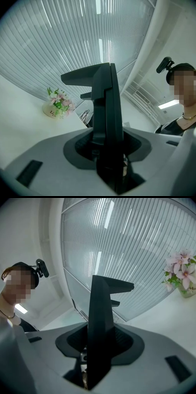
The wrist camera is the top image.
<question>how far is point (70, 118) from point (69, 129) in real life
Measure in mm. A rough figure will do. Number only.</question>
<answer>151</answer>
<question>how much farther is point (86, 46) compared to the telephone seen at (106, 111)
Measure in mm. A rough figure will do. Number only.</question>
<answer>235</answer>
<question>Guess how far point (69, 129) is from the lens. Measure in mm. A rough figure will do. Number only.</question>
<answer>396</answer>
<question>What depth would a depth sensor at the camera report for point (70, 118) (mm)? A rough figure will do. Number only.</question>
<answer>533</answer>
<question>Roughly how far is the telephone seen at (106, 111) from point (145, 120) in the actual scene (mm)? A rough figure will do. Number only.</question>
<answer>3750</answer>
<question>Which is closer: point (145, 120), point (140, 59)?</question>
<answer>point (140, 59)</answer>
